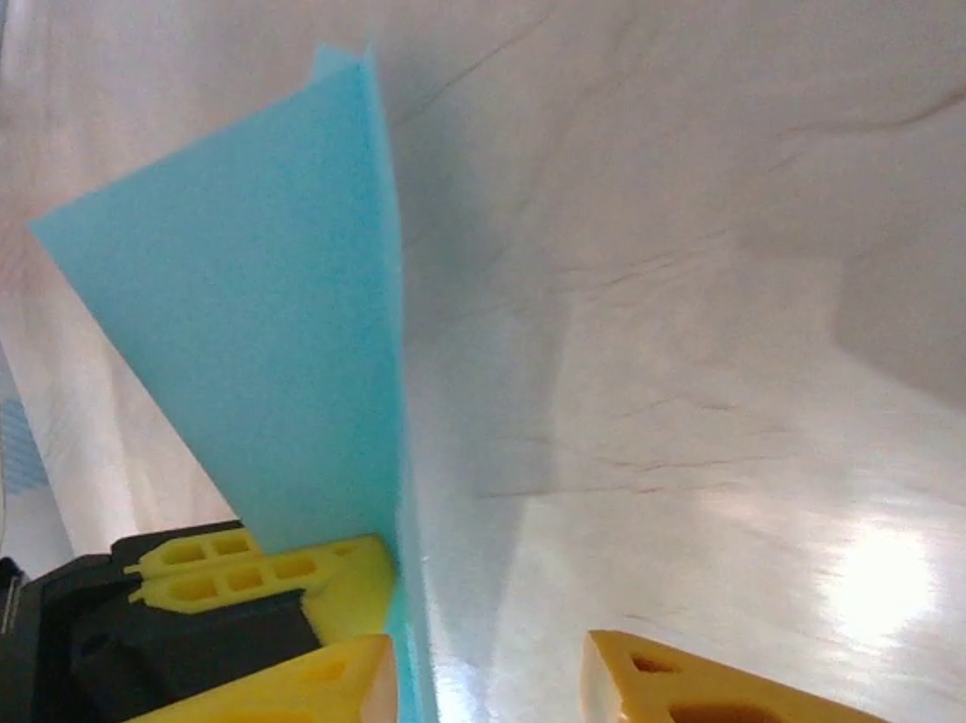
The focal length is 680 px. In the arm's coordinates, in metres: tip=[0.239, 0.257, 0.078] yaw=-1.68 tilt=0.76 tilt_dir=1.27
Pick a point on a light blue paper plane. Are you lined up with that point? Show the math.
Light blue paper plane: pixel (236, 267)
Spot straight below the gripper: (709, 504)
Offset right in the picture ~ -0.085 m
Offset up in the picture ~ 0.047 m
Picture right, in the arm's axes = (cos(yaw), sin(yaw)) = (cos(-1.68), sin(-1.68)) = (-0.109, -0.994)
Picture up, in the arm's axes = (-sin(yaw), cos(yaw)) = (0.994, -0.109)
Move = offset right * picture right + offset up * picture up = -0.085 * (-0.109, -0.994) + 0.047 * (0.994, -0.109) = (0.056, 0.079) m
Goal = tip + move = (0.239, 0.257) + (0.056, 0.079) = (0.295, 0.336) m
Length of the move = sqrt(0.056**2 + 0.079**2) = 0.097 m
Lined up (within 0.02 m)? 0.097 >= 0.02, so no
